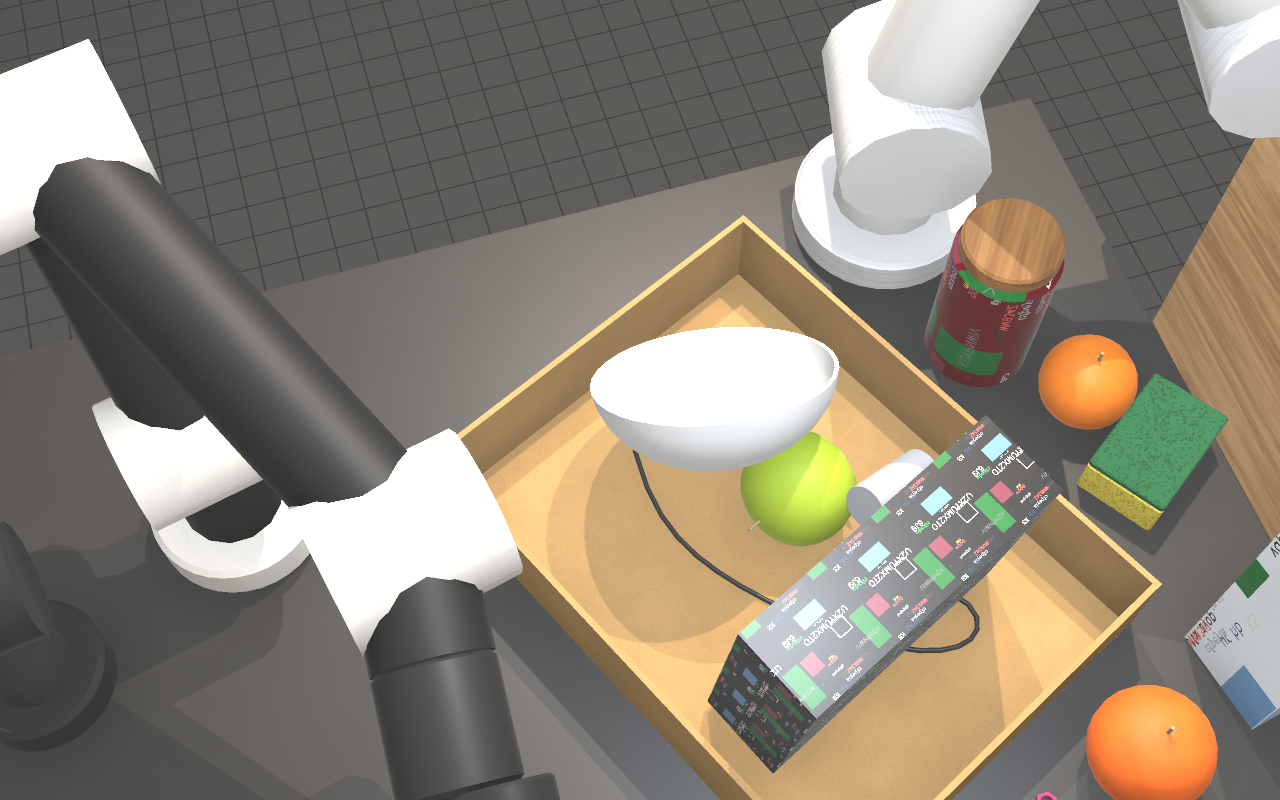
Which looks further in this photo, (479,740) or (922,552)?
(922,552)

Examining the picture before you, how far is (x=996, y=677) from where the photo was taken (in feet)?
3.469

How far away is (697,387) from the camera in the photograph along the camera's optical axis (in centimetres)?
111.7

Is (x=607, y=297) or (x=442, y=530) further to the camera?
(x=607, y=297)

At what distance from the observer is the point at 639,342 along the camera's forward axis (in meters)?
1.170

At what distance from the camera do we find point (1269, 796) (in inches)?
40.18

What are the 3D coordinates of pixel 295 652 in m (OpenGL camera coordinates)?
(-0.241, -0.177, -1.071)

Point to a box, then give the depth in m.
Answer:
(878, 592), 0.901 m

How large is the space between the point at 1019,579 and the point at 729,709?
24.0 cm

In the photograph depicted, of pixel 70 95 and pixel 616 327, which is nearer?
pixel 70 95

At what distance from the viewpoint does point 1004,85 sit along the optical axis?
2403 millimetres

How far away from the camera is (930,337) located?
116.0 cm

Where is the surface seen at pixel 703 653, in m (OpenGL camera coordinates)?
(0.044, -0.177, -1.066)

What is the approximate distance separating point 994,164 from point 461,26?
139.3 cm

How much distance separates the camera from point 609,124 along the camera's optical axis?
237.1cm

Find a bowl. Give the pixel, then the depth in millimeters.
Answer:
[716, 393], 1115 millimeters

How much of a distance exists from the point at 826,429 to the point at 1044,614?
207mm

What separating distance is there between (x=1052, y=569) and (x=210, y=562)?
59.5 centimetres

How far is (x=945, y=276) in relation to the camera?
1.098 metres
